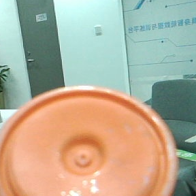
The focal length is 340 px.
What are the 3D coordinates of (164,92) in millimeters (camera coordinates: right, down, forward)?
(421, -32, 2170)

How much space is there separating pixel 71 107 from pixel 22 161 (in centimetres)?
1.9

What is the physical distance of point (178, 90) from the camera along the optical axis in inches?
82.18

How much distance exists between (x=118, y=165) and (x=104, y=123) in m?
0.011

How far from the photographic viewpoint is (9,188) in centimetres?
7.4

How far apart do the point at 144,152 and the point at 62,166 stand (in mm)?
19

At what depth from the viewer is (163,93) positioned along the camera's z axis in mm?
2174

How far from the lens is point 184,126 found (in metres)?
2.015

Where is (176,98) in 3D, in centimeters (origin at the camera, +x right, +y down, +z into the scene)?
(47.7, 0.3, 209.7)

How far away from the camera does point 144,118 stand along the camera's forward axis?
3.38 inches

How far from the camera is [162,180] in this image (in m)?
0.076

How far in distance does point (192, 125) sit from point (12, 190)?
1.995m

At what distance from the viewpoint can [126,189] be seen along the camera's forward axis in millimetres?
74

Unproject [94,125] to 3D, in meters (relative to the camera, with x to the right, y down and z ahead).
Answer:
(-0.001, 0.007, 0.084)

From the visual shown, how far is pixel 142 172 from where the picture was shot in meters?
0.077

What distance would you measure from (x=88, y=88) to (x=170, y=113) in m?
2.067

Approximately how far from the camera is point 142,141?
0.268ft
